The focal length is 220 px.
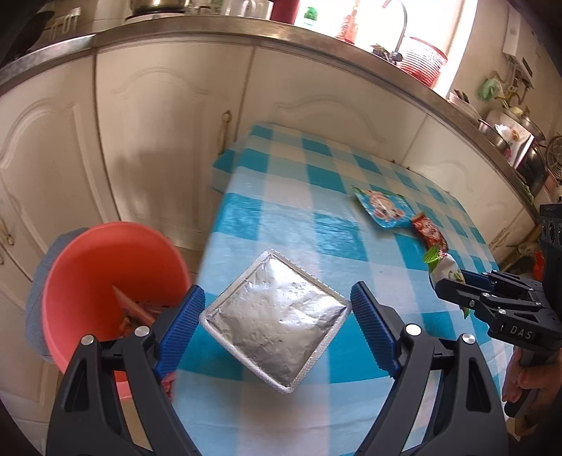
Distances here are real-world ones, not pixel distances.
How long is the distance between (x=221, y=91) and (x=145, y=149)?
0.259 m

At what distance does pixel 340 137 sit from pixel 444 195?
0.329 m

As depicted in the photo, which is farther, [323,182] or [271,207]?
[323,182]

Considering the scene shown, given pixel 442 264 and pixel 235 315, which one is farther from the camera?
pixel 442 264

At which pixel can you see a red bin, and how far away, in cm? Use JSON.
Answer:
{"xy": [105, 276], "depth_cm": 26.1}

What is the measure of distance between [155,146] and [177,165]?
0.262 ft

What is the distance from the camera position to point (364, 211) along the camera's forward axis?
0.865ft

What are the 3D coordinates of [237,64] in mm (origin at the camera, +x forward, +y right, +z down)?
(326, -78, -323)

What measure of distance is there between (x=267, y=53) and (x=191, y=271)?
27.80 inches

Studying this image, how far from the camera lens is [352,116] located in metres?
0.396

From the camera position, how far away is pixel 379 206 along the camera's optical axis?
0.264m

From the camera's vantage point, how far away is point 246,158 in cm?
27.9

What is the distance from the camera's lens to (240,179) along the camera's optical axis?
24.0cm

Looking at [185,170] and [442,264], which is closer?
[442,264]

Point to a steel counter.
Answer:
(245, 27)

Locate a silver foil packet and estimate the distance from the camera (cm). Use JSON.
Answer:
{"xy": [276, 321], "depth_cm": 10.4}

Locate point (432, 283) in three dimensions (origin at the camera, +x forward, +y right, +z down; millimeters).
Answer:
(146, 133, 47)

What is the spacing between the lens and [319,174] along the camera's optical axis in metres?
0.301

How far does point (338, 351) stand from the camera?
13.1 centimetres

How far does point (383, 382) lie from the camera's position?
0.116 metres
